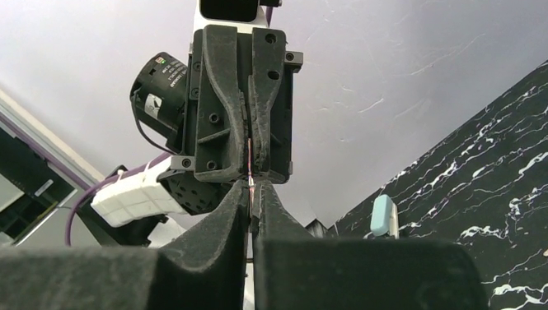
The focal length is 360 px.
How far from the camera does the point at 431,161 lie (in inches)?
28.28

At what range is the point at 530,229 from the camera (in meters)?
0.469

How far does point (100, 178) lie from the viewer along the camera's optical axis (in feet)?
2.578

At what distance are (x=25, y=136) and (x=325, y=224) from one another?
2.240 feet

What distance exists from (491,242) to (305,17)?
499 mm

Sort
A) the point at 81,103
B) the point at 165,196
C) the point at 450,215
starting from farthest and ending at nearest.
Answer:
the point at 81,103 > the point at 450,215 > the point at 165,196

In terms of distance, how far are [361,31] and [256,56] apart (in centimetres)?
55.7

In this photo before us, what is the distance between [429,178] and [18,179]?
111.9cm

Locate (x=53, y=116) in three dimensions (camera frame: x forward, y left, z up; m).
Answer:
(0.746, 0.469, 0.082)

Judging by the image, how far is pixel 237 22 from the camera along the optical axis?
263mm

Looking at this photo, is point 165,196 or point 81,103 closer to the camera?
point 165,196

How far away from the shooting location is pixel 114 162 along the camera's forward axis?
31.08 inches

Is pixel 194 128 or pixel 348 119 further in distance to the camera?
pixel 348 119

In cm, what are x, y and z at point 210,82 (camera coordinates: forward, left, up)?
(20.2, 3.6, 4.1)

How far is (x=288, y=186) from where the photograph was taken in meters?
0.821

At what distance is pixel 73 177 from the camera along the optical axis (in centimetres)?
76.5

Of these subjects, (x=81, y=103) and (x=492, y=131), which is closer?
(x=492, y=131)

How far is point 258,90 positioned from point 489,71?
0.726 meters

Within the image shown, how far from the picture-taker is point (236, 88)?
0.196m

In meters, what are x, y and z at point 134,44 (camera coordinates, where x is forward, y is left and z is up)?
(0.701, 0.278, 0.220)

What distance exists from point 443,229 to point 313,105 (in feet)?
1.129

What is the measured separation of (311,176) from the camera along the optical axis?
2.679ft

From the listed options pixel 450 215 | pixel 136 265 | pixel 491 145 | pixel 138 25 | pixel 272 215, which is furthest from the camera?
pixel 138 25
